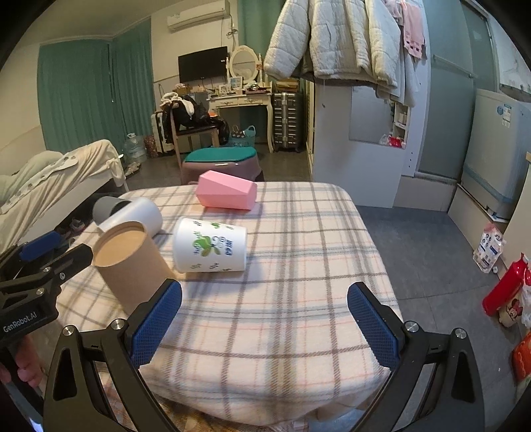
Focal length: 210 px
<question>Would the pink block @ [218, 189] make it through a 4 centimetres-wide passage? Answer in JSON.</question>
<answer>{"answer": false}</answer>
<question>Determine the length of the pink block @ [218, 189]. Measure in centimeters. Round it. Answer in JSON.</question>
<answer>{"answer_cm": 11}</answer>
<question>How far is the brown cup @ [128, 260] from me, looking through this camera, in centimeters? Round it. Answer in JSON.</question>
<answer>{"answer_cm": 15}</answer>
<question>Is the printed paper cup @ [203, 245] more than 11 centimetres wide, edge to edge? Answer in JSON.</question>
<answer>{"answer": false}</answer>
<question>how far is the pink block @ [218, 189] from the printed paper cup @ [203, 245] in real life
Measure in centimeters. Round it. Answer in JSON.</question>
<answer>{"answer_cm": 15}</answer>
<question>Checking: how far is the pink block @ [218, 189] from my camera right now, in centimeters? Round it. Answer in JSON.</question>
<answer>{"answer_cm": 34}</answer>
